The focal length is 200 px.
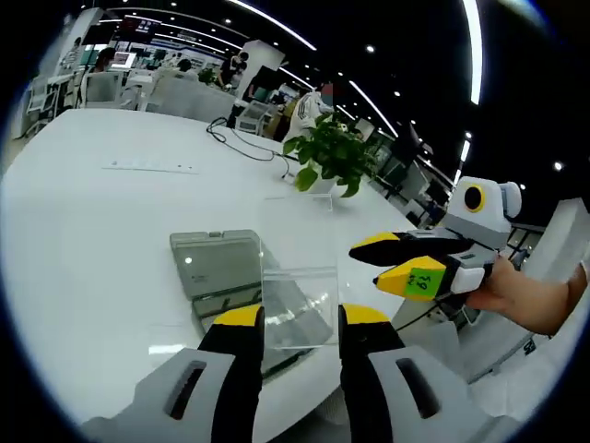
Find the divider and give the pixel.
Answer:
[297, 291]

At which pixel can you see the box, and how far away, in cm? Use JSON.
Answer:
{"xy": [217, 263], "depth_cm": 26.7}

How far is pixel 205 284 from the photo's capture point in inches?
8.84

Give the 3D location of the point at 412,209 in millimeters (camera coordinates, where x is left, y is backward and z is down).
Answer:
(-3155, -4760, -292)

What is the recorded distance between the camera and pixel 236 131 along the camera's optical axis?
3.287ft

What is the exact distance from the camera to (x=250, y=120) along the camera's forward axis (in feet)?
8.345

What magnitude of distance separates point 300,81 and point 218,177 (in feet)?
17.853

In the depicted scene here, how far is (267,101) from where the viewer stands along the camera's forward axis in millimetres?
3207

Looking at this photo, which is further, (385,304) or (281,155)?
(281,155)

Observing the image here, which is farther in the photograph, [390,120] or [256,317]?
[390,120]

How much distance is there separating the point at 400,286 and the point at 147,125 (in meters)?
0.912

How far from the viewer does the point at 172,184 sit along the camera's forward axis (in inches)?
14.98

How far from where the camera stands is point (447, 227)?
170mm

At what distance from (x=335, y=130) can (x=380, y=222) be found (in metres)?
0.559

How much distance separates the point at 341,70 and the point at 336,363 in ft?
18.656

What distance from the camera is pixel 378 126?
15.854 feet

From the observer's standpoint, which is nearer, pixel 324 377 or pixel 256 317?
pixel 256 317

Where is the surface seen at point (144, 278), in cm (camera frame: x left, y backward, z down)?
(21.6, -19.8, 8.1)

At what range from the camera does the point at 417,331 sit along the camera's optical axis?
0.279 m
